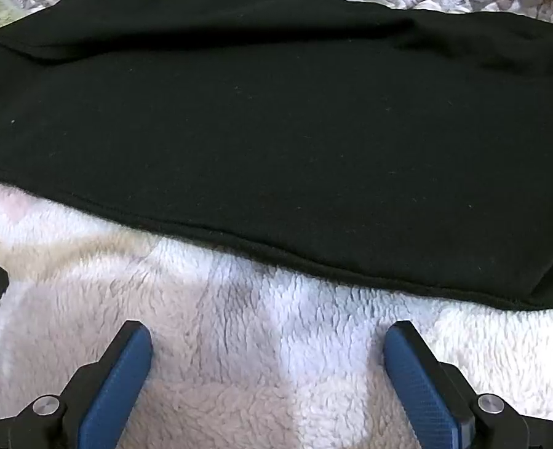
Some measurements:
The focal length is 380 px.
1. Estimate the true distance between the point at 497,69 and the point at 139,262. Tell me briefly.
Looks like 0.253 m.
2. I'd like the distance from the camera to the point at 497,69. Tell me briefly.
0.216 m.
3. What distance separates the point at 190,363 from the camera? Answer in a sentence.
The camera is 0.108 m from the point at 190,363.
4. distance from camera to the point at 465,219? Answer in a sentence.
The camera is 0.132 m from the point at 465,219.
5. How far does the camera sit from the point at 339,357? Tell me briefly.
About 0.110 m from the camera.
6. Give the depth of the point at 139,262 relative to the camera. Tell me briefly.
0.133 m, roughly.
